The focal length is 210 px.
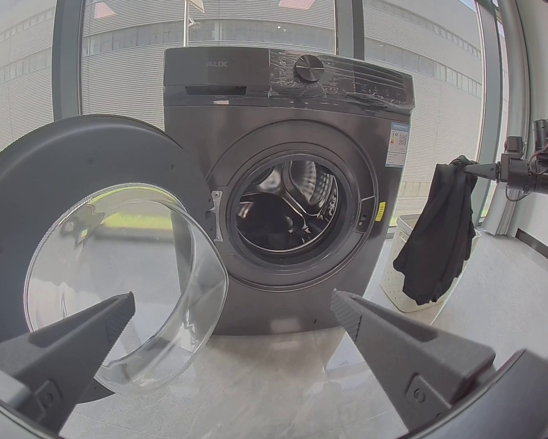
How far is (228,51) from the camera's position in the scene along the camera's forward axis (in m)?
0.332

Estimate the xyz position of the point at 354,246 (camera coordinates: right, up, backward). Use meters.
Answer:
(0.231, -0.080, -0.607)

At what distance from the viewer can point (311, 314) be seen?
69.8 cm

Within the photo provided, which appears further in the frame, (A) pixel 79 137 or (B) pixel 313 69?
(B) pixel 313 69

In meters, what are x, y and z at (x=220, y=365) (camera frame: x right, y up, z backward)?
(-0.149, -0.468, -0.599)

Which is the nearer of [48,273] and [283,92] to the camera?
[48,273]

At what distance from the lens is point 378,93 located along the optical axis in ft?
1.371

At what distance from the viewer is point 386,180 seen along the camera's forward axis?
20.88 inches

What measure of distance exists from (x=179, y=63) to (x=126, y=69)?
824mm

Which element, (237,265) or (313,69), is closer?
(313,69)

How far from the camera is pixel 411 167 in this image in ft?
4.350

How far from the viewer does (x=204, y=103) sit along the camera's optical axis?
36.2 centimetres

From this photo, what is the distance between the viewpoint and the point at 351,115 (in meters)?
0.433

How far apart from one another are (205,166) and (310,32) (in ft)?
3.248

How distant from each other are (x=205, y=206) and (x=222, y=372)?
534 millimetres

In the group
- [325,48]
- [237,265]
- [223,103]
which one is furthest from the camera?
[325,48]

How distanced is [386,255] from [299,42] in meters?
1.270

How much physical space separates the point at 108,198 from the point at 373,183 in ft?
1.836

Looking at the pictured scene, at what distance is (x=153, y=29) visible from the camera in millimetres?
670

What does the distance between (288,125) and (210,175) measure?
0.654ft

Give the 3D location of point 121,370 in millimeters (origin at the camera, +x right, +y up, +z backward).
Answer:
(-233, -265, -257)

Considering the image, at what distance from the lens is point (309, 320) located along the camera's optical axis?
71.2cm

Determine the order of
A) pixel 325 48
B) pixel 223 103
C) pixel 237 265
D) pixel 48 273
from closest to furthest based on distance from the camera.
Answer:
pixel 48 273 < pixel 223 103 < pixel 237 265 < pixel 325 48
